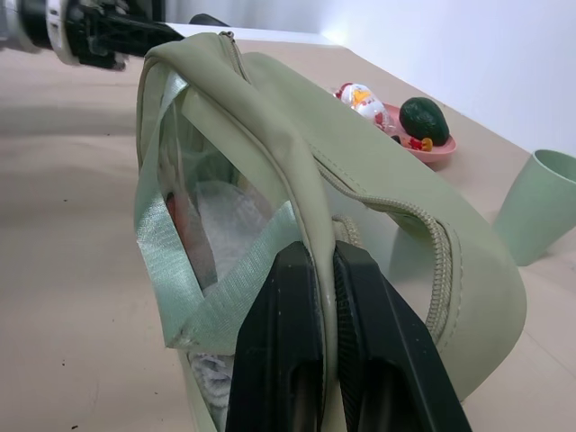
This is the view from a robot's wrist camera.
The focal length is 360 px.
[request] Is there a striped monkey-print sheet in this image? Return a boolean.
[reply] False
